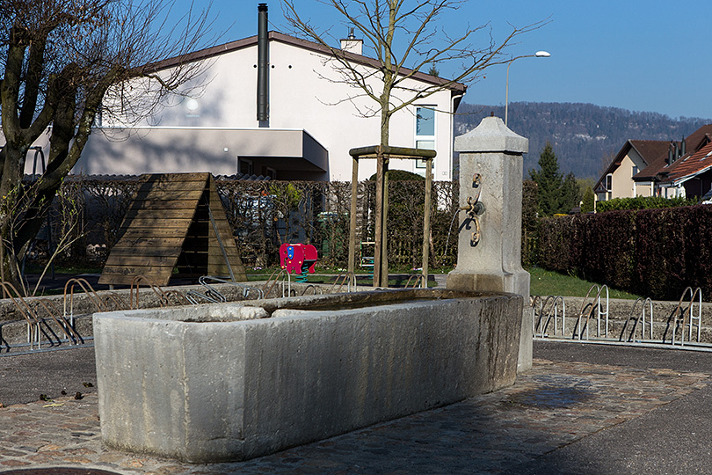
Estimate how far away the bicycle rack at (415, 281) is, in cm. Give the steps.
Opposite edges: (405, 283), (427, 282)
Actual size ≈ 28.6 cm
Size in pixels = √((427 − 405)² + (283 − 282)²) = 22 px
Focal length ≈ 740 px
Depth = focal length × actual size / size in pixels = 740 × 28.6 / 22 = 962.0 cm
